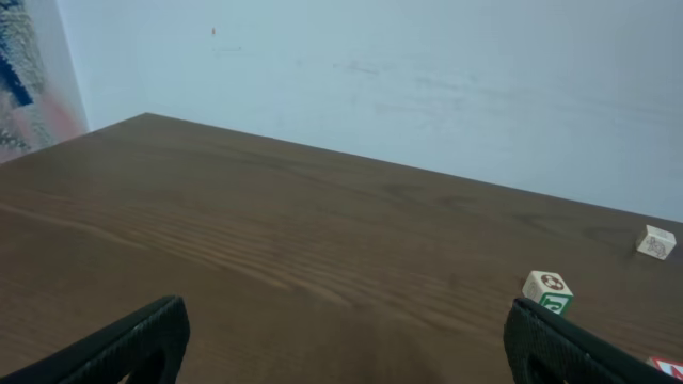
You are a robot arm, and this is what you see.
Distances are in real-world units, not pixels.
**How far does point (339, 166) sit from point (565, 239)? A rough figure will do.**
about 34 cm

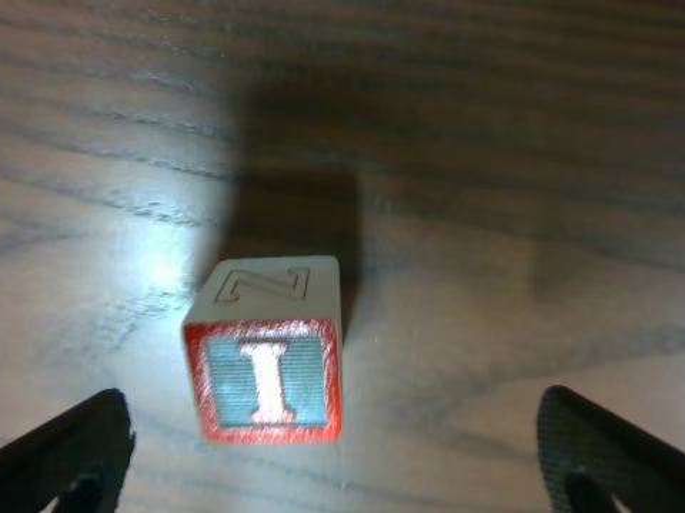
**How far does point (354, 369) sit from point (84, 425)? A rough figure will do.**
about 7 cm

